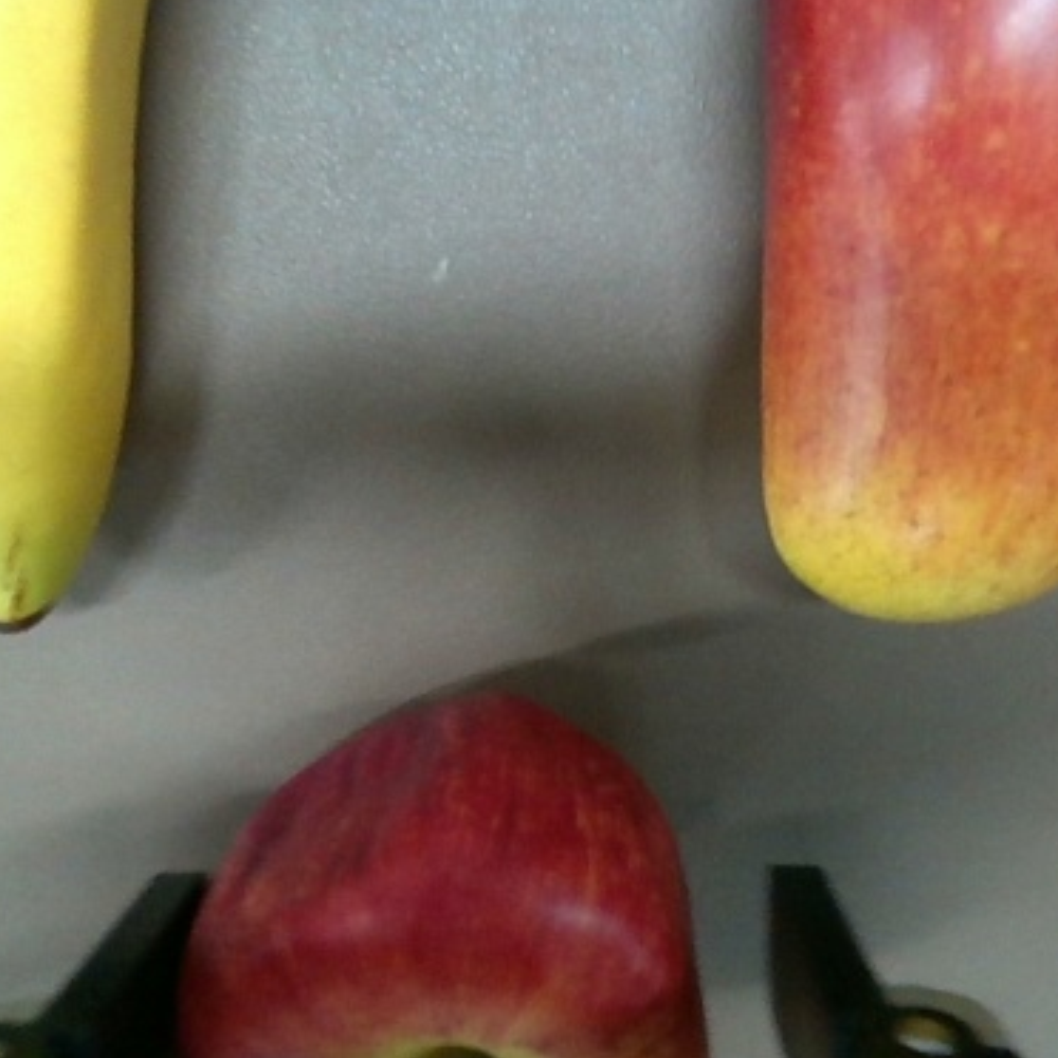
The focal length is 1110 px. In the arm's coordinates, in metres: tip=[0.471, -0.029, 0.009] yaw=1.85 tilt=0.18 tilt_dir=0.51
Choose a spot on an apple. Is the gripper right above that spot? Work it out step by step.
Apple: pixel (450, 937)
Going straight down, the gripper lands at: (494, 906)
Offset right in the image ≈ -0.003 m
Offset up in the image ≈ 0.022 m (measured parallel to the ground, though from here the point appears below the landing spot)
Image right, in the arm's axes = (cos(yaw), sin(yaw)) = (cos(1.85), sin(1.85)) = (-0.276, 0.961)
Image up, in the arm's axes = (-sin(yaw), cos(yaw)) = (-0.961, -0.276)
Move = offset right × image right + offset up × image up = -0.003 × (-0.276, 0.961) + 0.022 × (-0.961, -0.276) = (-0.020, -0.009) m
Target = tip + move = (0.471, -0.029) + (-0.020, -0.009) = (0.451, -0.038) m
Distance to move = √((-0.020)² + (-0.009)²) = 0.022 m
Lined up (within 0.02 m)? 0.022 ≥ 0.02, so no
